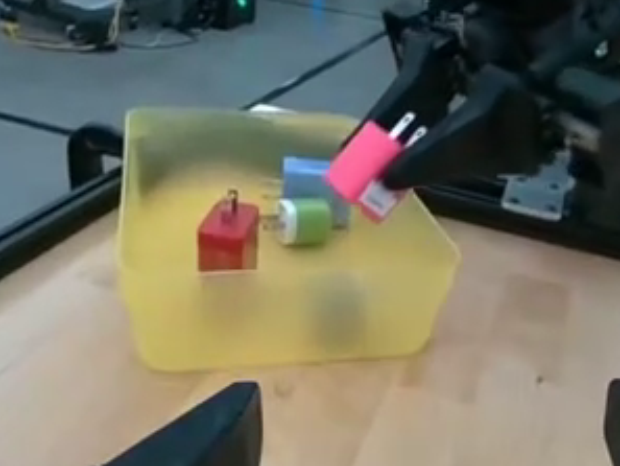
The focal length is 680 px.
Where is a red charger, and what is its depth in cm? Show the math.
Position in the image: (226, 235)
Endpoints: (199, 230), (257, 230)
Size in the image = 257 - 199 = 58 px
Actual size ≈ 3.5 cm
Distance from the camera = focal length * actual size / size in the image = 680 * 3.5 / 58 = 41.0 cm
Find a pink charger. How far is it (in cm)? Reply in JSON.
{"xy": [374, 145], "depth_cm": 34.1}
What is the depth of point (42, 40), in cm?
380.2
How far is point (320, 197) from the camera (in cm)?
51.0
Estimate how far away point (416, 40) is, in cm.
36.8
